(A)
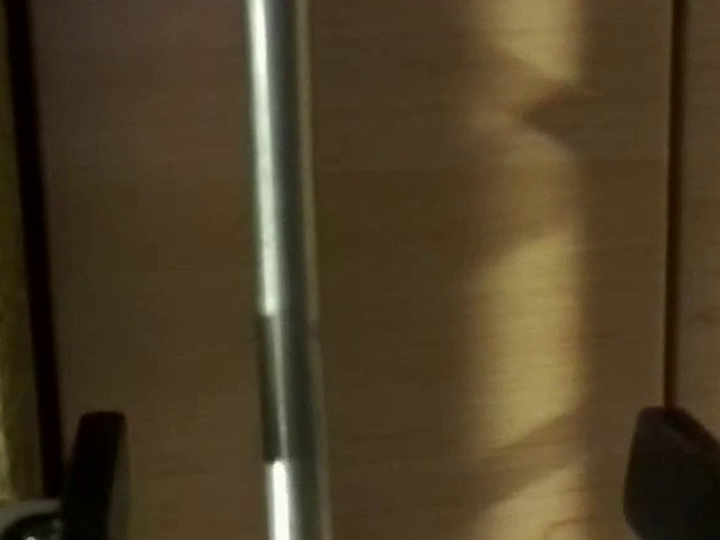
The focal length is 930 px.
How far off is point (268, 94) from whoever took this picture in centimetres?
14.8 cm
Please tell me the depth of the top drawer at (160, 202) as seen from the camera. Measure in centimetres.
17.6 cm
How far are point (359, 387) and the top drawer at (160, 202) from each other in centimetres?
5.4 cm
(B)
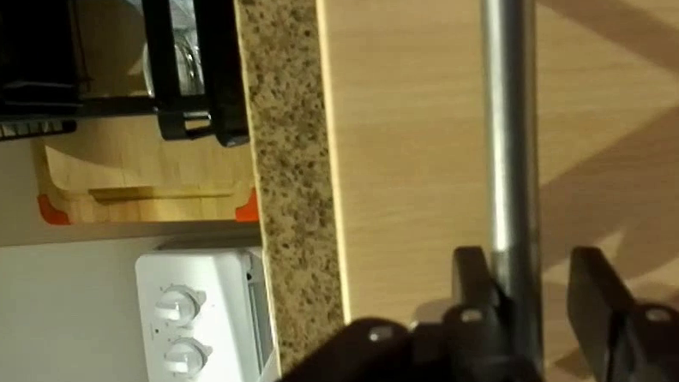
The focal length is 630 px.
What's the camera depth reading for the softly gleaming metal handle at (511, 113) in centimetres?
13.9 cm
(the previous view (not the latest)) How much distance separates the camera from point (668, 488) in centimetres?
15.4 cm
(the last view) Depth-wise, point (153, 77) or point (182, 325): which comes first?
point (153, 77)
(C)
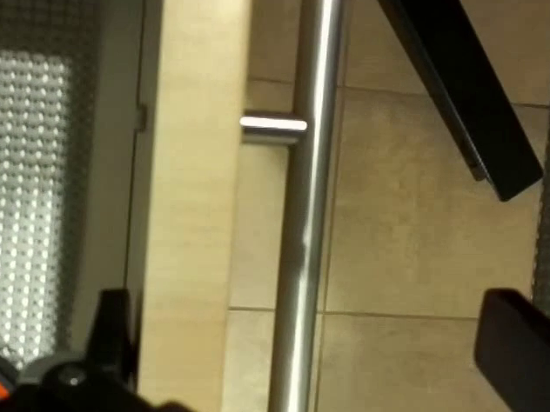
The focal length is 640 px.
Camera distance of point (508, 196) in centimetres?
106.5 cm
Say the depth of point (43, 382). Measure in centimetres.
10.7 cm
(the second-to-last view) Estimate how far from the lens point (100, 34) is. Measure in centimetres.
75.5 cm
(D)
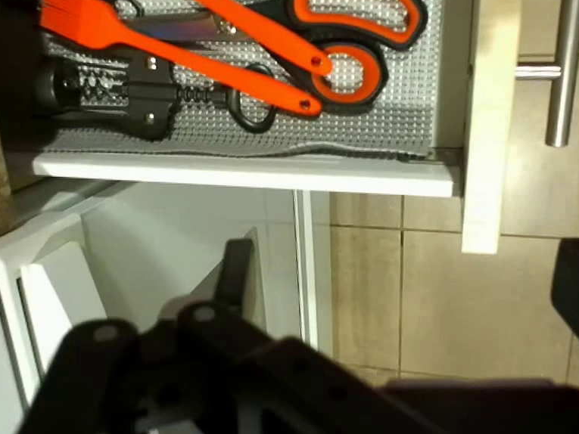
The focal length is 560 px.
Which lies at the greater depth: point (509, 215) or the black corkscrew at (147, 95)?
point (509, 215)
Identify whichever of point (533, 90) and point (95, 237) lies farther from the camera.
point (533, 90)
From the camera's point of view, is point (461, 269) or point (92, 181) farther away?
point (461, 269)
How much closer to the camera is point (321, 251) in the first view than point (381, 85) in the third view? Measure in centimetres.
86.0 cm
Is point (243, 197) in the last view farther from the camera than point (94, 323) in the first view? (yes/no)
yes
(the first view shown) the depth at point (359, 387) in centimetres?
18.7 cm
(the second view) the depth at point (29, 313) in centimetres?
94.3 cm
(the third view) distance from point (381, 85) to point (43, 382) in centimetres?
98.3 cm
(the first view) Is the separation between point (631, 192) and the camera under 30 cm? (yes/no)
yes
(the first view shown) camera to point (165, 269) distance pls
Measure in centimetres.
17.7 cm
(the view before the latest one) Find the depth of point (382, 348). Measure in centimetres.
106.3 cm
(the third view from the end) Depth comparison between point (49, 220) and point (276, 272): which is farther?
point (49, 220)
